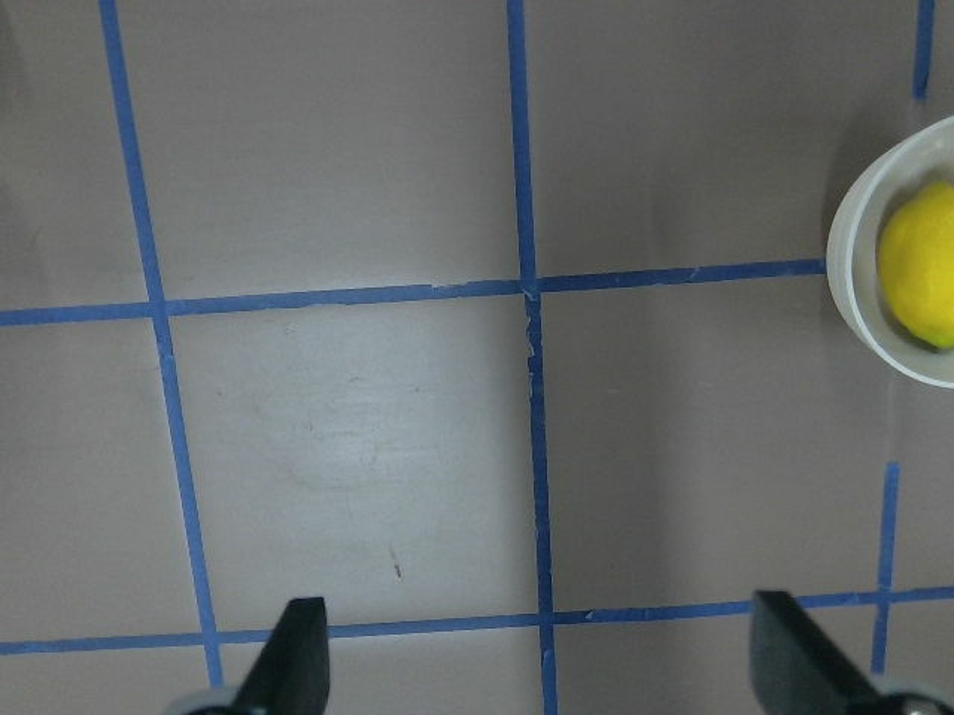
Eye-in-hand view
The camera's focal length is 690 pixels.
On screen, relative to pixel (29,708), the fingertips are higher.
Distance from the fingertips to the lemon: 35.0 centimetres.
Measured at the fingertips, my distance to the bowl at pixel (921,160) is 41.1 centimetres.
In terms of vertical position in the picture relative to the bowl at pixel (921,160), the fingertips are further down.
